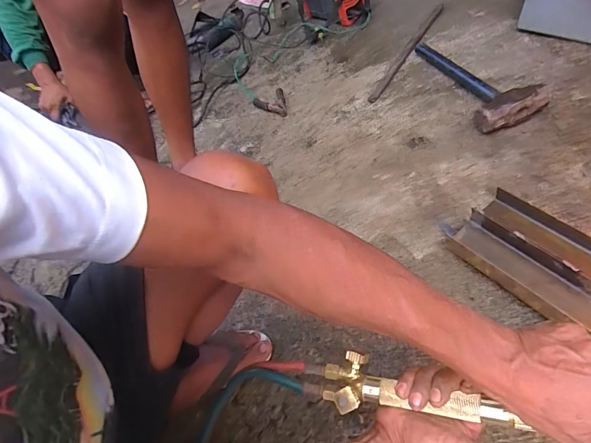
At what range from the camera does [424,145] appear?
823 mm

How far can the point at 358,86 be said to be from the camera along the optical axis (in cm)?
103.4

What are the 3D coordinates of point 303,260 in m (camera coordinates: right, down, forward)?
(0.007, 0.030, 0.280)

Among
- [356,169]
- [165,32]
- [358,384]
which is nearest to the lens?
[358,384]

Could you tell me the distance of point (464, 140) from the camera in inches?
30.80

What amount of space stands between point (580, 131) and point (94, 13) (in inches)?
34.07

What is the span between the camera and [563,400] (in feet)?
0.874

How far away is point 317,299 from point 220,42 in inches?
56.02

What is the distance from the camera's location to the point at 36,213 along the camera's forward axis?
195 mm

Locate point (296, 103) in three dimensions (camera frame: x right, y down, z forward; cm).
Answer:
(0.7, -34.9, 108.4)

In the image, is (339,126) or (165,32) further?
(339,126)

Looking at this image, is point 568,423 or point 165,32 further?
point 165,32

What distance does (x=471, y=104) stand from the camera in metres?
0.841

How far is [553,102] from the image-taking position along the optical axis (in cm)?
76.7

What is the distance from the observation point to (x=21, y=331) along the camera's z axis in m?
0.245

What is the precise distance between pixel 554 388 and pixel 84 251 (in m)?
0.347

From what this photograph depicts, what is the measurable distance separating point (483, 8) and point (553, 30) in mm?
241

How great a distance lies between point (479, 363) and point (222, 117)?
3.370 ft

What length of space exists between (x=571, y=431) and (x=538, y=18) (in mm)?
1054

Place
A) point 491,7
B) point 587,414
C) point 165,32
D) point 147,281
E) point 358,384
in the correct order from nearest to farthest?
point 587,414 < point 147,281 < point 358,384 < point 165,32 < point 491,7

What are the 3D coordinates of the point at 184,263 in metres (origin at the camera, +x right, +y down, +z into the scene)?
(-0.075, 0.029, 0.261)

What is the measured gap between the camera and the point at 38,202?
192 mm

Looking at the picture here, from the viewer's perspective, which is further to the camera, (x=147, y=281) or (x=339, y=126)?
(x=339, y=126)
